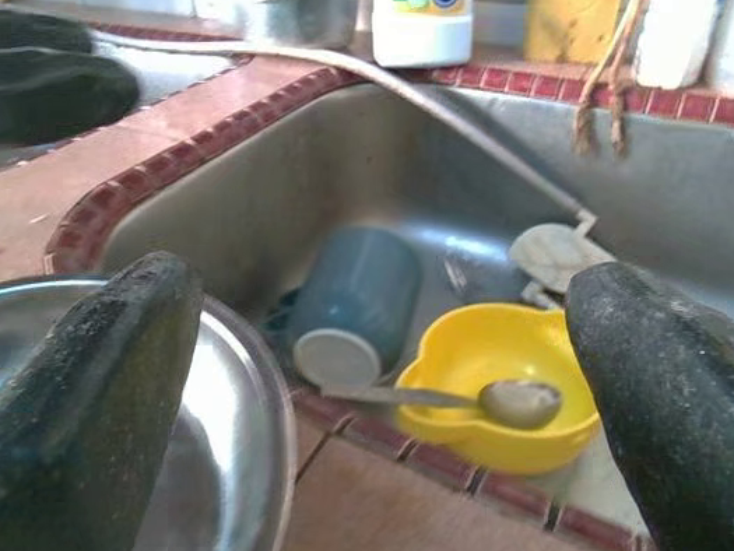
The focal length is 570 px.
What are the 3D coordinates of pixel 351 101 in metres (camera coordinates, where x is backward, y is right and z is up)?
(-0.448, -0.012, 0.141)

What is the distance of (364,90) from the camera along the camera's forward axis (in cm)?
44.9

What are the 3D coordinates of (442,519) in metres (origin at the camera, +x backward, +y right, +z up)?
(-0.148, 0.019, -0.063)

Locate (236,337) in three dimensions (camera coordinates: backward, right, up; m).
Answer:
(-0.161, -0.037, -0.018)

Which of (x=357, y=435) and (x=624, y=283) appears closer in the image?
(x=624, y=283)

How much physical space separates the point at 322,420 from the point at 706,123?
349mm

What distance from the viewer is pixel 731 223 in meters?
0.40

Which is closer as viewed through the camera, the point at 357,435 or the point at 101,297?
the point at 101,297

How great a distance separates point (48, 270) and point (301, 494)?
0.518 ft

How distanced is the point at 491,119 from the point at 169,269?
1.293 ft

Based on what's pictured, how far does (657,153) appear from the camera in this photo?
0.40 meters

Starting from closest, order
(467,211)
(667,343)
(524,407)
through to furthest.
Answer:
(667,343), (524,407), (467,211)

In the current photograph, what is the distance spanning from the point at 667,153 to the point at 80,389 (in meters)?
0.42

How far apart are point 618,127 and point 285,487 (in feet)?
1.22

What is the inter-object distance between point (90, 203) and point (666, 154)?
37.4 cm

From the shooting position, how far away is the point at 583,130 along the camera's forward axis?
1.350 ft

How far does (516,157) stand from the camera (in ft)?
1.43

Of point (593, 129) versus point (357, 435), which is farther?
point (593, 129)

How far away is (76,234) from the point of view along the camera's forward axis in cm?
26.4

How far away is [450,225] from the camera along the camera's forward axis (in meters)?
0.49

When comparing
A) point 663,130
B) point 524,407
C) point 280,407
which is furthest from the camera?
point 663,130

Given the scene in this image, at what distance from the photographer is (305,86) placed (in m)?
0.43

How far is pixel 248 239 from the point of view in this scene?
391mm
